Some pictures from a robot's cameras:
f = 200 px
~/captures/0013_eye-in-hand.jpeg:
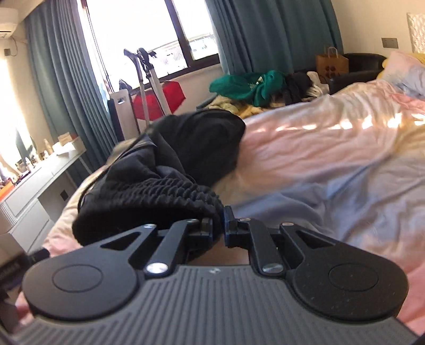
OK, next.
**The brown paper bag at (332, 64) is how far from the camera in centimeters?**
129.6 cm

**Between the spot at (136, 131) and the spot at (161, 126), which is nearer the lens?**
The spot at (161, 126)

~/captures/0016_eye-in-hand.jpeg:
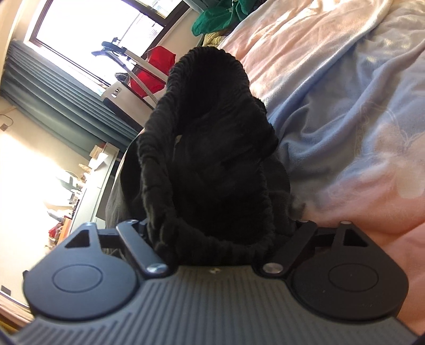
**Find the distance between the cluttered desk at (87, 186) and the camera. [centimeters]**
133.7 cm

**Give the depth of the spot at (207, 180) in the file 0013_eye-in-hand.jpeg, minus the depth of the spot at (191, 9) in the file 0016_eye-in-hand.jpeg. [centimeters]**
-82.2 cm

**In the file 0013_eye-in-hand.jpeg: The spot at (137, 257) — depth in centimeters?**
6.4 cm

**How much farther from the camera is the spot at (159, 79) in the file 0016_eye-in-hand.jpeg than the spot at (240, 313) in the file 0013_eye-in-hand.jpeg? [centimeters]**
115.8 cm

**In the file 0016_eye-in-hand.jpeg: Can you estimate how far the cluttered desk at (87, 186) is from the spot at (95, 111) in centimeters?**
75.2 cm

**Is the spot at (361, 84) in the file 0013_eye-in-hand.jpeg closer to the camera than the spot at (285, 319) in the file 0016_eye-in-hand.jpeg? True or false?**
False

